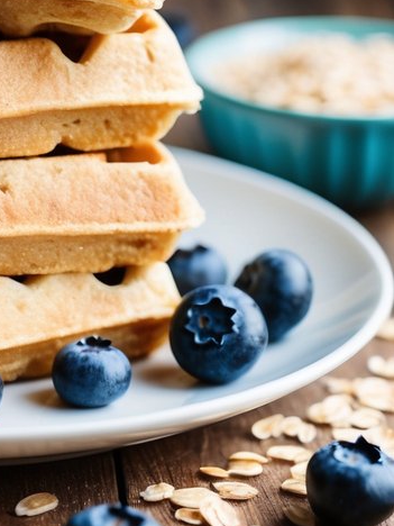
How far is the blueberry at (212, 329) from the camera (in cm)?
50.9
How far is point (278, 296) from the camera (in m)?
0.537
